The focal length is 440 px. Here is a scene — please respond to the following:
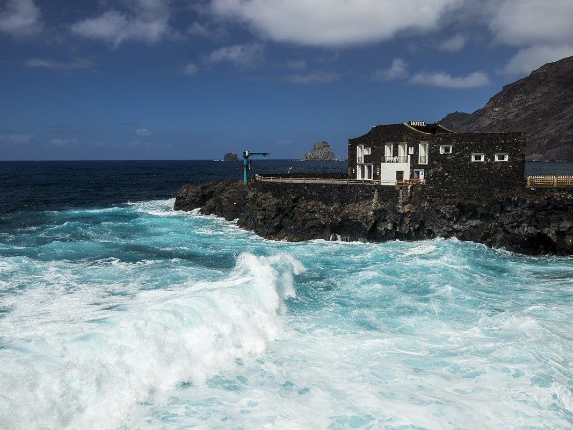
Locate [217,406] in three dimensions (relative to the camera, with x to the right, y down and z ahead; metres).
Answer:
(-1.83, 5.05, 11.49)

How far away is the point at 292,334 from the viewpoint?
16467 millimetres

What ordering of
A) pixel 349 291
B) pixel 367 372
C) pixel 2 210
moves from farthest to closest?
pixel 2 210 > pixel 349 291 > pixel 367 372

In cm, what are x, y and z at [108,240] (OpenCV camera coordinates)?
(-1386, 199, 3395)

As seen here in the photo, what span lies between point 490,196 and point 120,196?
57.1 metres

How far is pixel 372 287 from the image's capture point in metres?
22.1

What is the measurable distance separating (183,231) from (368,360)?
2759cm

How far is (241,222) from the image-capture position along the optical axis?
4152 centimetres

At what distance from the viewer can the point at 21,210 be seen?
52.2 m

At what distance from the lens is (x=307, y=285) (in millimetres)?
22775

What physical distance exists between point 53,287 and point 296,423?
14.9 meters

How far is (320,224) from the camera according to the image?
118 feet

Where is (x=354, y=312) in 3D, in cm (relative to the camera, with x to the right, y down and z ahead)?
(293, 418, 1867)

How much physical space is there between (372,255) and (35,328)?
2042 cm

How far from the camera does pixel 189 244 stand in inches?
1302

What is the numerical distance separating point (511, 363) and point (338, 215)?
73.7ft

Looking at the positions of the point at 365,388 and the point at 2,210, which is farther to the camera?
the point at 2,210

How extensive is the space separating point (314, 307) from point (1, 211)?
4643 centimetres

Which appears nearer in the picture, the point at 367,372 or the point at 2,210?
the point at 367,372

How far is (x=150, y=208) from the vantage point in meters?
55.6

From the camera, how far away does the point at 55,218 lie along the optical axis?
46.4 meters

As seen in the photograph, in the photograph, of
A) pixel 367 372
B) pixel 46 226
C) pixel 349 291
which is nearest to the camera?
pixel 367 372
